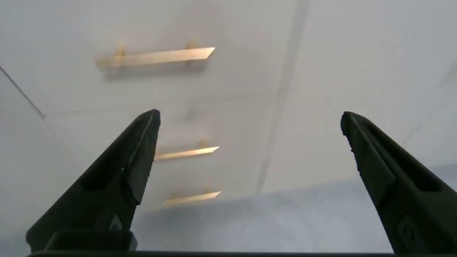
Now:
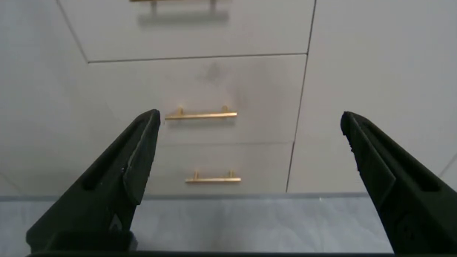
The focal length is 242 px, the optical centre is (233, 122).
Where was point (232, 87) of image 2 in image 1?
[209, 123]
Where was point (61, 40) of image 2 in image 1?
[9, 101]
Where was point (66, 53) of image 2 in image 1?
[16, 112]
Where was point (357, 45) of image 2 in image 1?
[324, 81]
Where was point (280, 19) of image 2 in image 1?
[257, 66]
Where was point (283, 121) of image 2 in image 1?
[257, 143]
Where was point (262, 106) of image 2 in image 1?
[238, 135]
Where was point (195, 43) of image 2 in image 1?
[171, 91]
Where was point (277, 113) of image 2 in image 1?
[251, 138]
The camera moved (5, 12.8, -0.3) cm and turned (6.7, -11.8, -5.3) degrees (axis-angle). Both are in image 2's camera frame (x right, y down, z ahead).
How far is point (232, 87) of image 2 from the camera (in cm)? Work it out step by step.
Match in image 1: (209, 123)
Lens distortion: small
With the camera's turn undone = (209, 123) rotated by (-6.7, 11.8, 5.3) degrees = (258, 152)
Parallax in y = 152 - 87 = 65 px
Pixels from centre = 152 - 122 = 30 px
Depth = (focal length × move down - pixels from centre × move ahead) / parallax = (242 × 12.8 - 30 × (-0.3)) / 65 = (3097.6 - (-9)) / 65 = 3106.6 / 65 = 47.8 cm
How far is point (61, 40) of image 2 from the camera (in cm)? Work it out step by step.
Match in image 1: (9, 101)
Lens distortion: small
With the camera's turn undone = (9, 101) rotated by (-6.7, 11.8, 5.3) degrees = (90, 115)
Parallax in y = 115 - 40 = 75 px
Pixels from centre = 115 - 122 = -7 px
Depth = (focal length × move down - pixels from centre × move ahead) / parallax = (242 × 12.8 - (-7) × (-0.3)) / 75 = (3097.6 - 2.1) / 75 = 3095.5 / 75 = 41.3 cm
